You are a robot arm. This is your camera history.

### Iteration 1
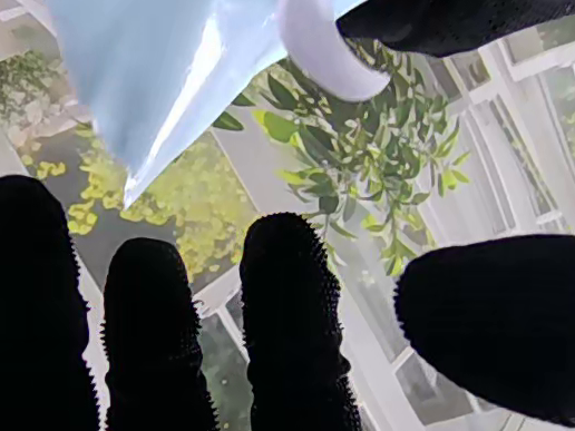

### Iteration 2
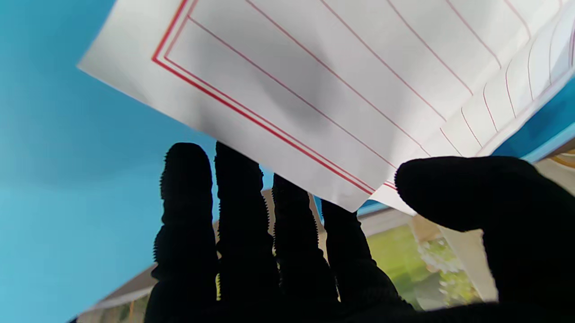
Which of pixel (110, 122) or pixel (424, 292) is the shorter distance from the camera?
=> pixel (110, 122)
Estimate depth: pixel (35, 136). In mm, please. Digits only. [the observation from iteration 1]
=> 452
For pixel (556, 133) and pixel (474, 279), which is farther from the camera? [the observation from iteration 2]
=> pixel (474, 279)
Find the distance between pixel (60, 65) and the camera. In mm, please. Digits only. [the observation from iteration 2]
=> 104
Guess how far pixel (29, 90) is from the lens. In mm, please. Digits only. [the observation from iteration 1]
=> 458
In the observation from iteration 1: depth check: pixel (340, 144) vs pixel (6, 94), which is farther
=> pixel (340, 144)
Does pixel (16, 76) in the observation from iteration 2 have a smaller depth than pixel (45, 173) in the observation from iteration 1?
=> yes
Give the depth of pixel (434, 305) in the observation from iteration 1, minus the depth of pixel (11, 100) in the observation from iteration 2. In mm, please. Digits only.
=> -34
